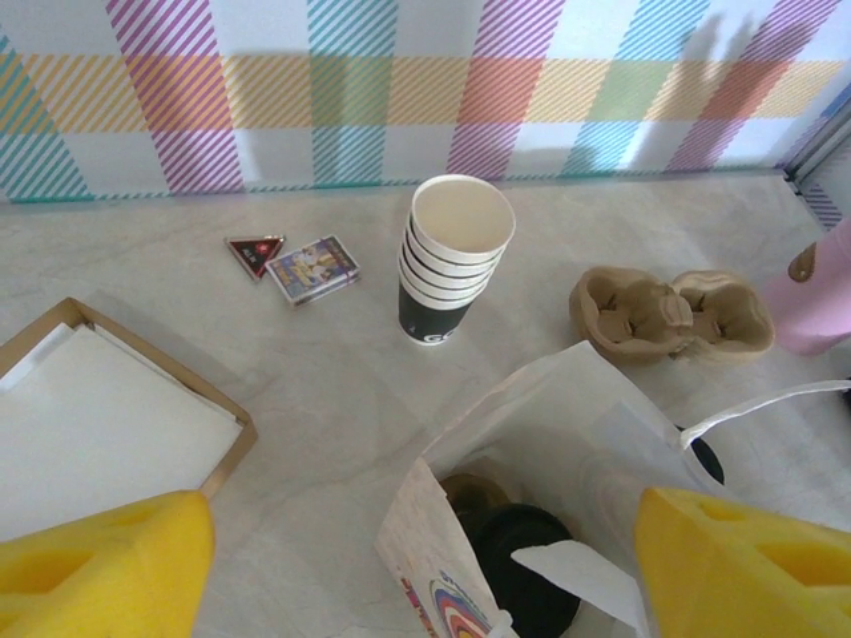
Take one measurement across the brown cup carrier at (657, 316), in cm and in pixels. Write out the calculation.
True size ≈ 22.2 cm
Edge pixels: (571, 313), (771, 321)
Apparent size = sqrt((771 - 571)^2 + (321 - 313)^2) = 200 px
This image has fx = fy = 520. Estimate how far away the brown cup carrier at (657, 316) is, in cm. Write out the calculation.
Depth = focal length * true size / apparent size = 520 * 22.2 / 200 = 57.7 cm
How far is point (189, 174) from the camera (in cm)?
62.3
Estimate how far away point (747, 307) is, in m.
0.58
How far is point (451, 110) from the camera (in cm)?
62.5
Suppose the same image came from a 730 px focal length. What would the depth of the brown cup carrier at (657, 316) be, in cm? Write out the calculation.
Depth = focal length * true size / apparent size = 730 * 22.2 / 200 = 81.0 cm
